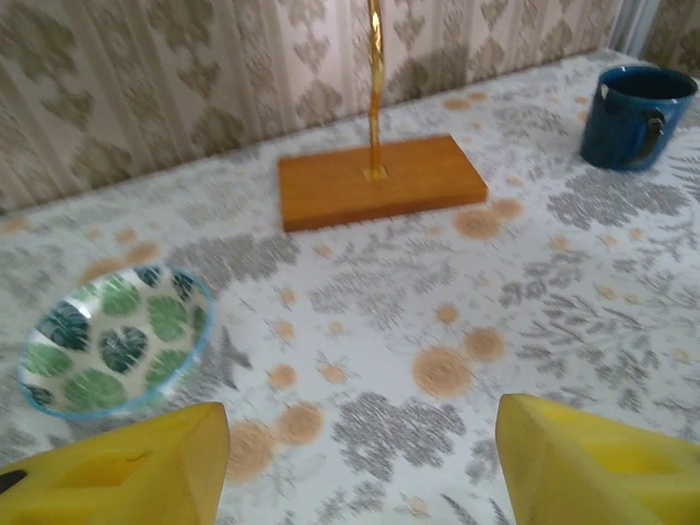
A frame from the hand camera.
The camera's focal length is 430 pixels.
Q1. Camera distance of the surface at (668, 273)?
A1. 36.1 centimetres

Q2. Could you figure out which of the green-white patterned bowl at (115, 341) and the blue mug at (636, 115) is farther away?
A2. the blue mug

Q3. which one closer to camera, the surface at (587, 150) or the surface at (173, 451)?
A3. the surface at (173, 451)

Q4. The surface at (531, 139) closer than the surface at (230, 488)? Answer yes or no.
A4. no

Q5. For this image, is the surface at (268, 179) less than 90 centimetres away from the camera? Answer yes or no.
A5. yes

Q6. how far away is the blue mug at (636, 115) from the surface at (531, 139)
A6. 12.8 centimetres

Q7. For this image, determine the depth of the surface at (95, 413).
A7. 24.2 centimetres

